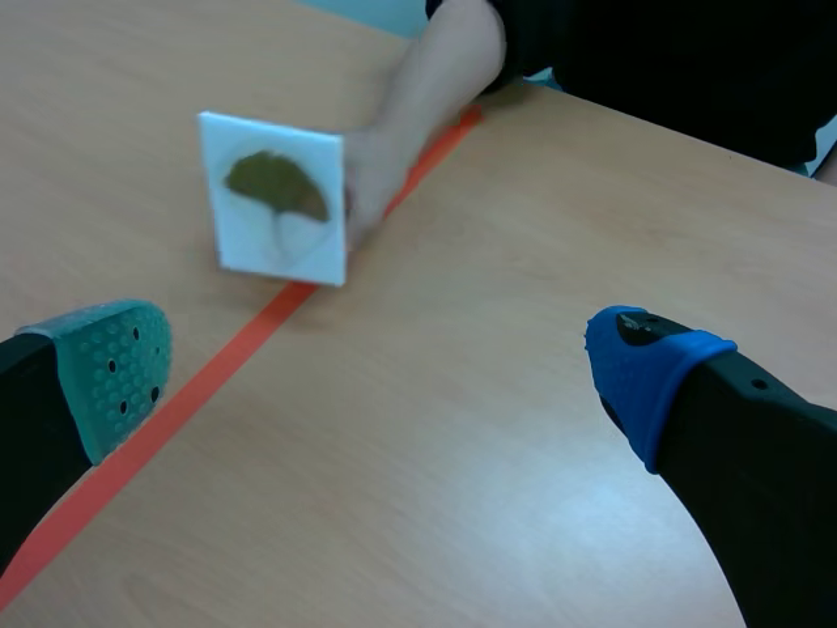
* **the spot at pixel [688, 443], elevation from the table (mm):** 231
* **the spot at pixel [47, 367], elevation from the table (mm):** 234
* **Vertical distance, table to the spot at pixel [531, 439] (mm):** 0
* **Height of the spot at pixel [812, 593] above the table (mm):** 242
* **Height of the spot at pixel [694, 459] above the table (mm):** 231
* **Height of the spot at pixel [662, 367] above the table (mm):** 235
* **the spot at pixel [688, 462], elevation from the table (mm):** 228
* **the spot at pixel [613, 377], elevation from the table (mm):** 222
